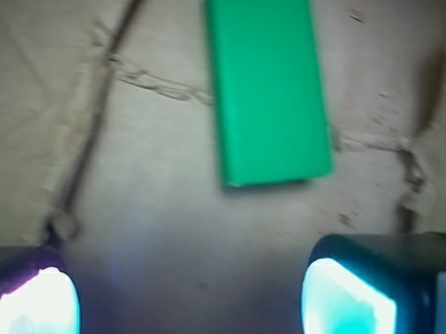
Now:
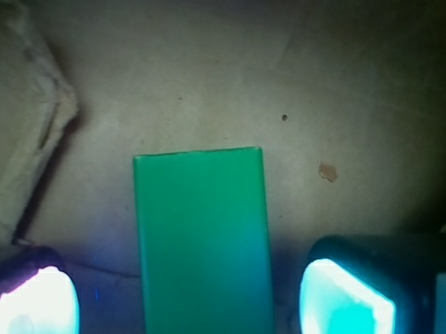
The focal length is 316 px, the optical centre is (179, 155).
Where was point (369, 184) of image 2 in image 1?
[393, 26]
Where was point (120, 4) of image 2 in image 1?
out of view
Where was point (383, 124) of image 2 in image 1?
out of view
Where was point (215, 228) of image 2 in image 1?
[276, 26]
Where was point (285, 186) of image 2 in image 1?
[325, 24]
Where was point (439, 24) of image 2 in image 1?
out of view
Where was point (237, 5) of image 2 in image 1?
out of view
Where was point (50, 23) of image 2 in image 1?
out of view
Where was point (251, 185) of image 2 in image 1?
out of view
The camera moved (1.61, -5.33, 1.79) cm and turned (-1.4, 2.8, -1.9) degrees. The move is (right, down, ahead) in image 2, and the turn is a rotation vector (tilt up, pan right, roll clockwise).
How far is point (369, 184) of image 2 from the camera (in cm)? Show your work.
Match in image 1: (393, 26)
Lens distortion: too large to triangulate
Estimated depth ≈ 8.8 cm
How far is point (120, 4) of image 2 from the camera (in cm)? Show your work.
Match in image 1: out of view, so can't triangulate
Estimated depth ≈ 8.0 cm
